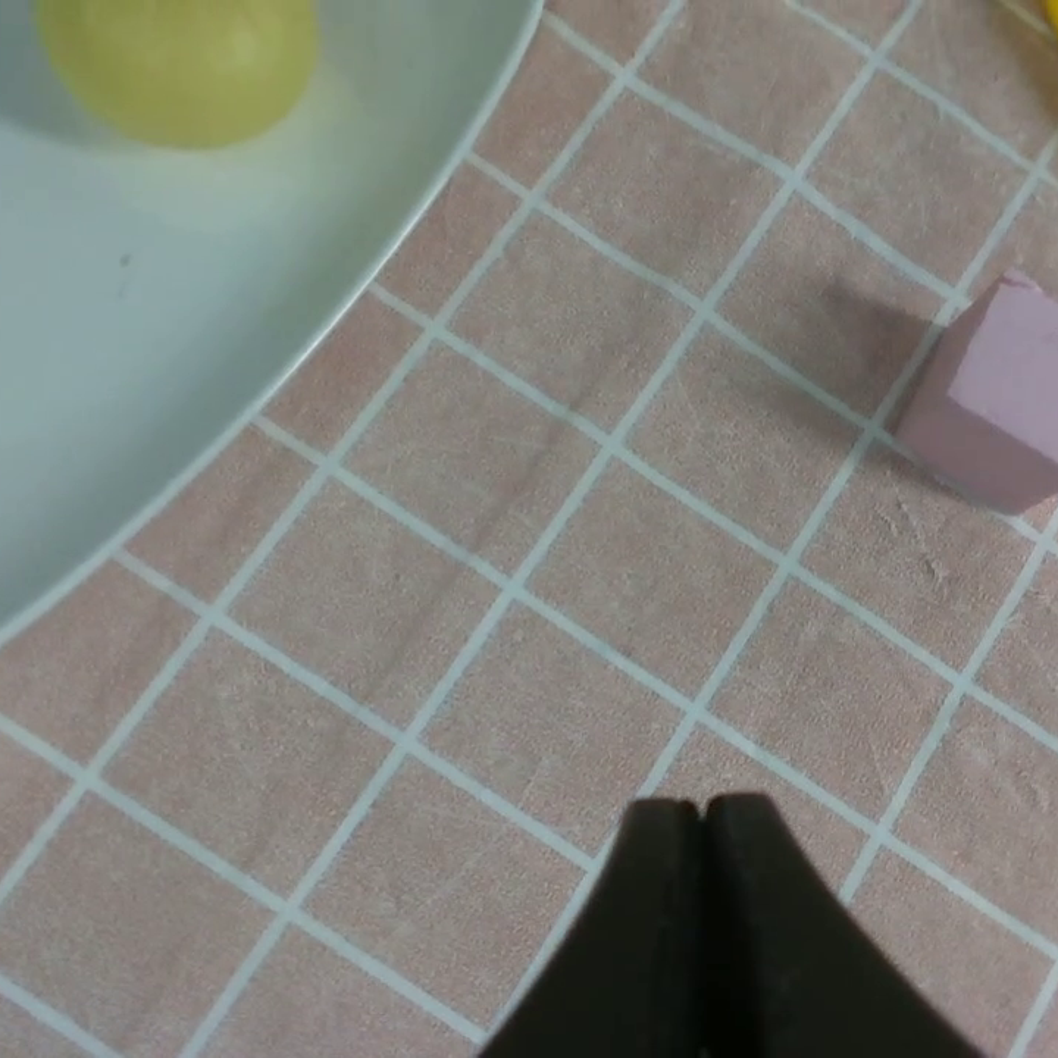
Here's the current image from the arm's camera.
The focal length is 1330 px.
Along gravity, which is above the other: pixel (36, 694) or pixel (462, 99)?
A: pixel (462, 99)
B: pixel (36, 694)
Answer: A
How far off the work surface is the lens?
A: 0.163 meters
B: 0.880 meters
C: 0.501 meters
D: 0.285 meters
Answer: D
